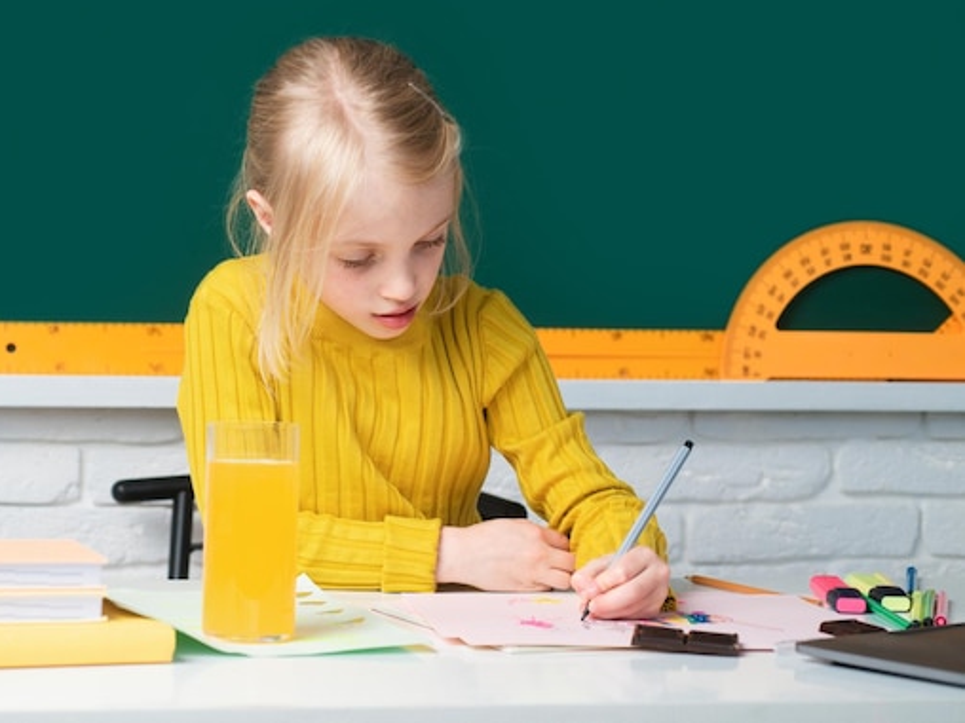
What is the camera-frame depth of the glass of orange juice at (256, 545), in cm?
192.2
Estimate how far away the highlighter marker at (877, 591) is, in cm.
221.8
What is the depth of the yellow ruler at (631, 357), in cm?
356.6
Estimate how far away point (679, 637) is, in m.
1.975
